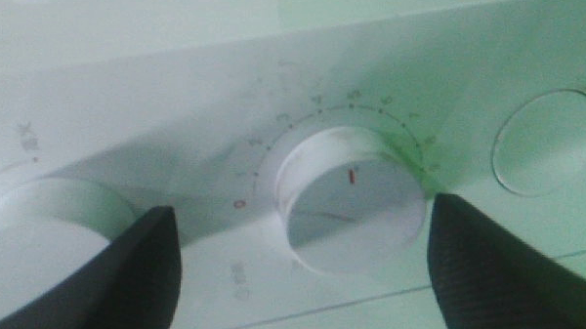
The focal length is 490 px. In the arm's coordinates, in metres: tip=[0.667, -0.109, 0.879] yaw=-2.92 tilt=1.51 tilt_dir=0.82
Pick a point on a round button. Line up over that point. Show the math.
Round button: at (548, 142)
Spot straight below the gripper: (297, 235)
Gap right in the picture ≈ -0.023 m (measured in the arm's xy plane; from this camera angle, the point appears right of the landing spot)
Gap up in the picture ≈ -0.001 m
Picture right, in the arm's axes = (cos(yaw), sin(yaw)) = (cos(-2.92), sin(-2.92)) = (-0.976, -0.220)
Picture up, in the arm's axes = (-sin(yaw), cos(yaw)) = (0.220, -0.976)
Move = gap right × picture right + gap up × picture up = -0.023 × (-0.976, -0.220) + (-0.001) × (0.220, -0.976) = (0.022, 0.006) m
Target = tip + move = (0.667, -0.109) + (0.022, 0.006) = (0.689, -0.103) m
Distance to move = √(0.022² + 0.006²) = 0.023 m
Lined up before moving (within 0.02 m)? 0.023 ≥ 0.02, so no
